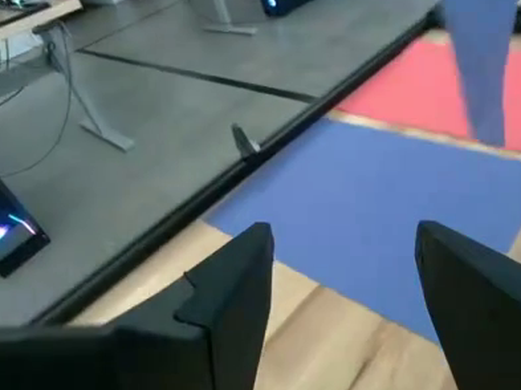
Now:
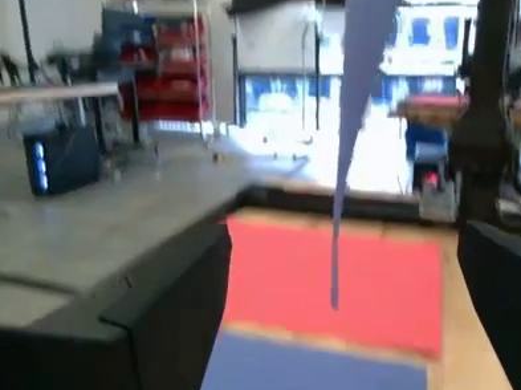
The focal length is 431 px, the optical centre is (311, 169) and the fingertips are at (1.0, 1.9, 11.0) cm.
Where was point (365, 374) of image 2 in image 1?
[500, 169]
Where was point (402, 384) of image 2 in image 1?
out of view
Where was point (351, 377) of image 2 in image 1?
[489, 170]
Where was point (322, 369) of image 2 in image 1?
[468, 163]
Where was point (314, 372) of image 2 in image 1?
[462, 165]
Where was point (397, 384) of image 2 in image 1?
[519, 181]
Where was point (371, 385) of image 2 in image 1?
[498, 181]
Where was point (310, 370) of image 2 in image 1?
[459, 164]
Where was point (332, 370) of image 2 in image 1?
[472, 168]
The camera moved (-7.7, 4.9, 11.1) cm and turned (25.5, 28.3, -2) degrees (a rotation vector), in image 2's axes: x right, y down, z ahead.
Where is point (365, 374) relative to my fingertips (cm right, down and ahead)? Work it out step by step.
Same point in image 1: (500, 169)
Lens distortion: small
Corrected for the turn = (500, 169) rotated by (-25.5, -28.3, 2) degrees = (276, 373)
Disparity in x = 276 − 365 = -89 px
Pixels from centre = 276 − 311 = -35 px
Depth = (focal length × move right − pixels from centre × move ahead) / disparity = (431 × (-7.7) − (-35) × 11.1) / (-89) = (-3318.7 − (-388.5)) / (-89) = -2930.2 / (-89) = 32.9 cm
Right of the camera ≈ 4.2 cm
Down from the camera ≈ 15.8 cm
Offset = (right, down, depth) − fingertips = (4.2, 15.8, 32.9) − (1.0, 1.9, 11.0) = (3.2, 13.9, 21.9) cm
Between the fingers? no
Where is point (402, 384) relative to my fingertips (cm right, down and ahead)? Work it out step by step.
Same point in image 1: out of view, so can't triangulate
Depth by eye ≈ 32.6 cm
Right of the camera ≈ 7.0 cm
Down from the camera ≈ 16.4 cm
Offset = (right, down, depth) − fingertips = (7.0, 16.4, 32.6) − (1.0, 1.9, 11.0) = (6.0, 14.5, 21.6) cm
Between the fingers? no
